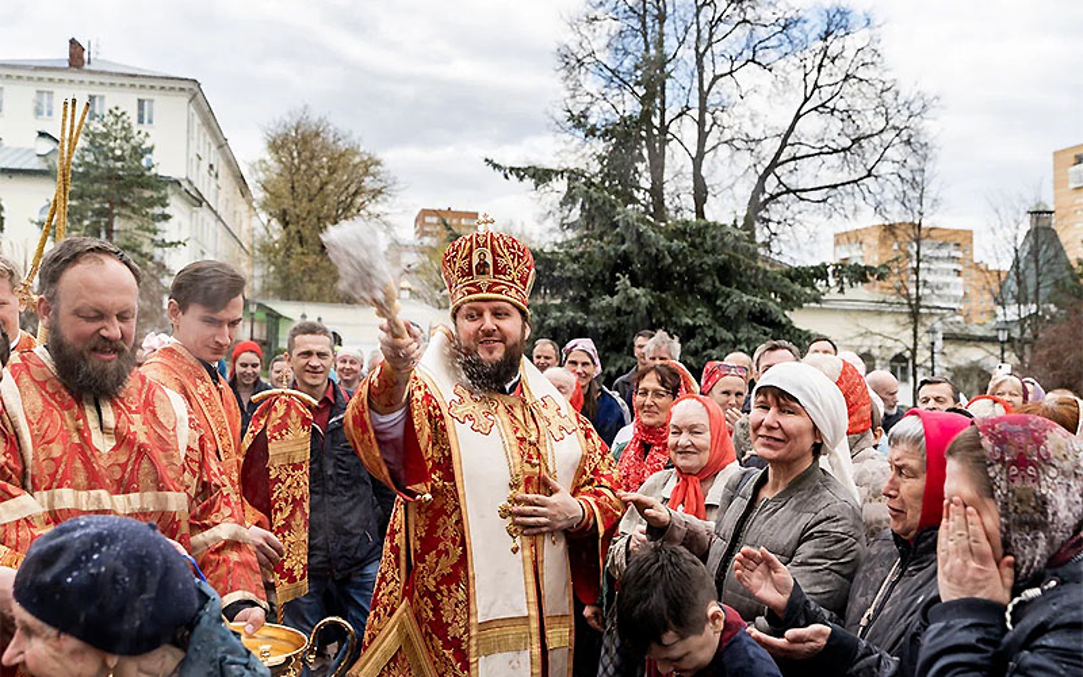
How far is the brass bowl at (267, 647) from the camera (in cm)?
273.0
